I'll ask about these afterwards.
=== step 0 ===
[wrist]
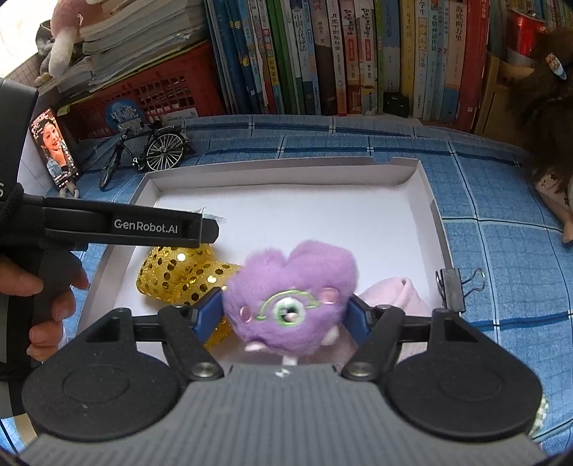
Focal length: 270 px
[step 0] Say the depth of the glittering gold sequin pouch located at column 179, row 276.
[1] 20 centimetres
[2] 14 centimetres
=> [1] 20 centimetres
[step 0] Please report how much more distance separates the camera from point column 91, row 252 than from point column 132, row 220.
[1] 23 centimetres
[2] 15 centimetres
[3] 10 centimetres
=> [2] 15 centimetres
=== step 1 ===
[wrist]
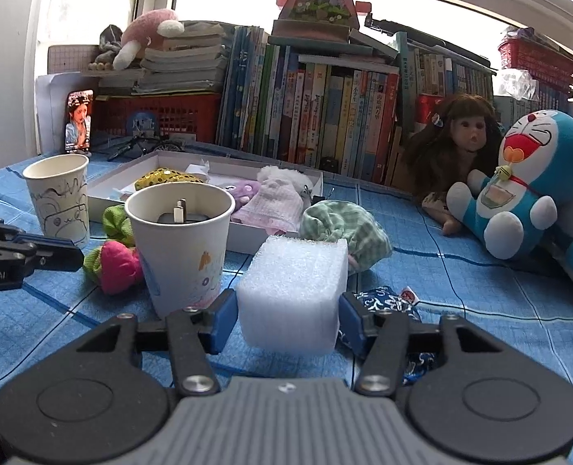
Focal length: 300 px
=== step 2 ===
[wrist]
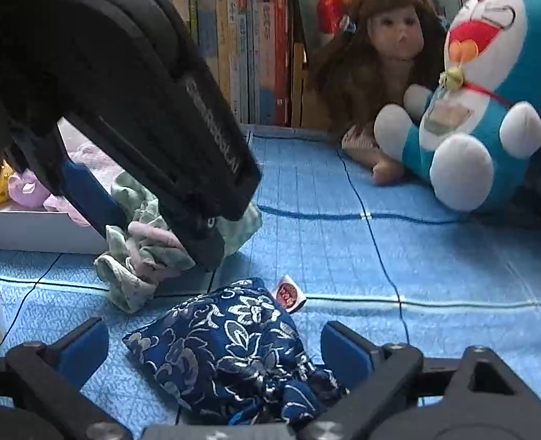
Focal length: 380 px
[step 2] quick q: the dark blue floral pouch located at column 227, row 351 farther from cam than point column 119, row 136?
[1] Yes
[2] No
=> [1] Yes
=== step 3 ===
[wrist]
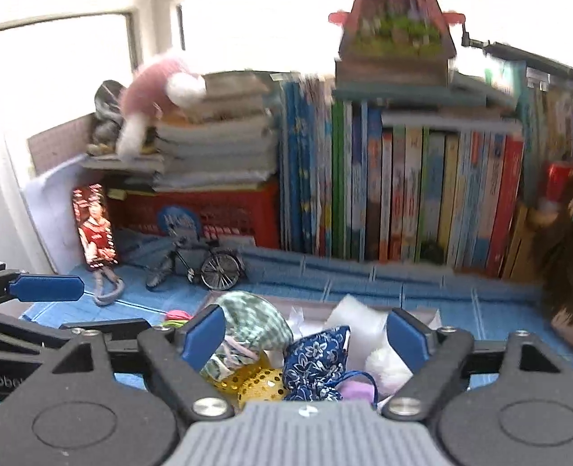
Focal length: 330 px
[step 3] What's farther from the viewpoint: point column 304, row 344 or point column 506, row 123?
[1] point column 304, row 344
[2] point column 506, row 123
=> [2] point column 506, row 123
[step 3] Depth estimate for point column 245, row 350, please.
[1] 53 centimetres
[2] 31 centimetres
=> [2] 31 centimetres
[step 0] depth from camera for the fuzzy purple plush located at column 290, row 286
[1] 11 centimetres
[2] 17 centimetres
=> [1] 11 centimetres
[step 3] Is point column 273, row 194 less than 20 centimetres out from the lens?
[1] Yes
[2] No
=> [2] No
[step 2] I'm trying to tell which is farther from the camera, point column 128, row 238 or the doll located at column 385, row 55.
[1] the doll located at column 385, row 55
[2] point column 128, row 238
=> [1] the doll located at column 385, row 55
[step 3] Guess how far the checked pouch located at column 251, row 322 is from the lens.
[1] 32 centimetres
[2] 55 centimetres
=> [1] 32 centimetres
